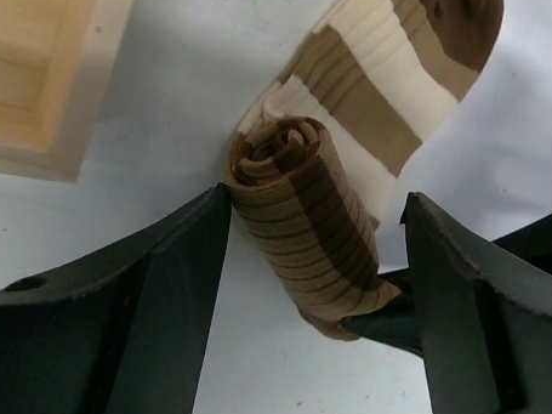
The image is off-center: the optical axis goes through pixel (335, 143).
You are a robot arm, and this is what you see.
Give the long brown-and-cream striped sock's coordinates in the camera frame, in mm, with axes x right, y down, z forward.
(-4, 1, 157)
